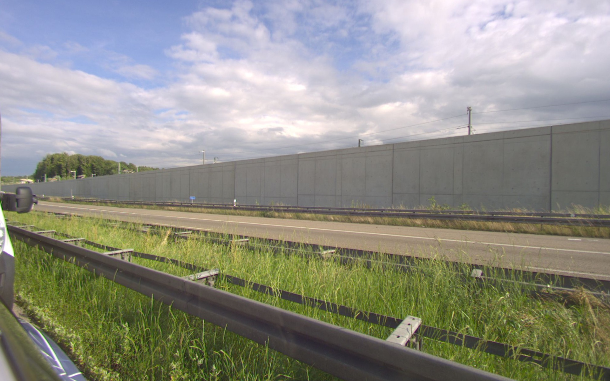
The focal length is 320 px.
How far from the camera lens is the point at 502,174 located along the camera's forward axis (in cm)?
2063

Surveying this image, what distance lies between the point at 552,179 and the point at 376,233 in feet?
42.0

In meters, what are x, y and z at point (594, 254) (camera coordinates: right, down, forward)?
(8.09, 1.75, 8.71)

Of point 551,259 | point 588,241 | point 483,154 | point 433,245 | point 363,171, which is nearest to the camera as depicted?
point 551,259

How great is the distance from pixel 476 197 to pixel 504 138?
4091mm

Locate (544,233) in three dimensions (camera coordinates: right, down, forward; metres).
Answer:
(10.83, 1.91, 14.07)

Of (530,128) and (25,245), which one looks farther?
(530,128)

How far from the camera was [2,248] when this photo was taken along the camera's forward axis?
358 cm

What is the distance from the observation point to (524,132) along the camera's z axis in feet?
65.3

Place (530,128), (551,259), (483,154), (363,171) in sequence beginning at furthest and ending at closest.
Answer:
(363,171) → (483,154) → (530,128) → (551,259)

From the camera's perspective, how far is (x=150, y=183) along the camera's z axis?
5211cm

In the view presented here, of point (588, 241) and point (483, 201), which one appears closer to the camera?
point (588, 241)

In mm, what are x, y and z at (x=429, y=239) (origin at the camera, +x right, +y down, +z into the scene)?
(4833, 1836, 11867)

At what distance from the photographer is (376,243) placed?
10898 mm

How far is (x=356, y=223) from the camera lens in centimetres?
2021

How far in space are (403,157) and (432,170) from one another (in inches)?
94.9

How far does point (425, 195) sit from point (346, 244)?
1548cm

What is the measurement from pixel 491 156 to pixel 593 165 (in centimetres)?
504

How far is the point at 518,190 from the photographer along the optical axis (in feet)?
65.9

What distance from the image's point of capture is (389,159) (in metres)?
25.6

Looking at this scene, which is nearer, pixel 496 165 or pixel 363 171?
pixel 496 165

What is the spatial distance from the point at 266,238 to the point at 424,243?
560 centimetres

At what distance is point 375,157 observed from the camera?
26377mm
